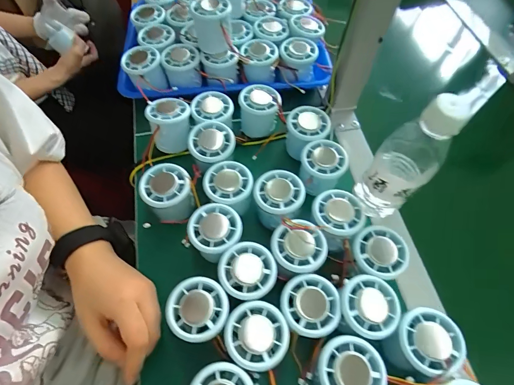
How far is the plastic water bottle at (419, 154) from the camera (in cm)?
32.5
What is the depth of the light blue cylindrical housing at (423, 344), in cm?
29.6
